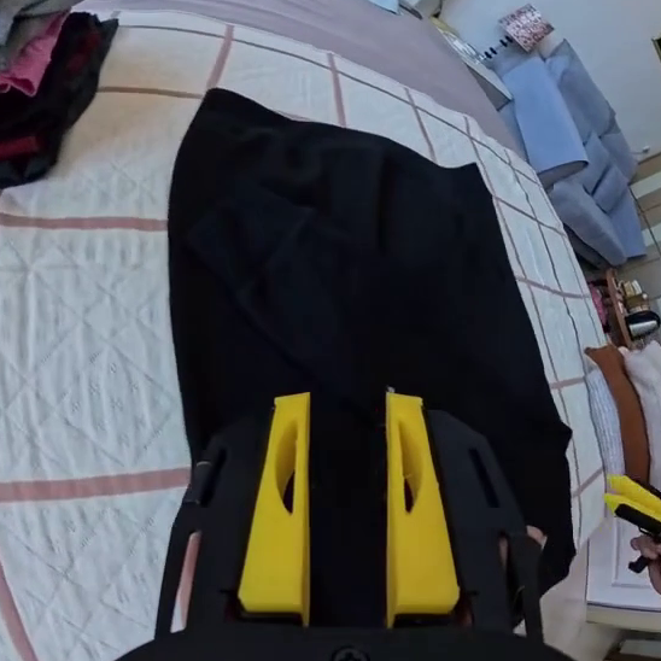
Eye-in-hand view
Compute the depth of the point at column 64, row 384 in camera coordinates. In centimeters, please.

13.3 cm.

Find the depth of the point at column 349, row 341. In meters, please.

0.211 m.

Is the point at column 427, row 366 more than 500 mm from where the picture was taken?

No.

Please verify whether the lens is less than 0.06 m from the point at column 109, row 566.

No.

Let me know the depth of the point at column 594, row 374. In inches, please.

16.8 in.

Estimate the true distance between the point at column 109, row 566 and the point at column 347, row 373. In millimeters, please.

167 mm.

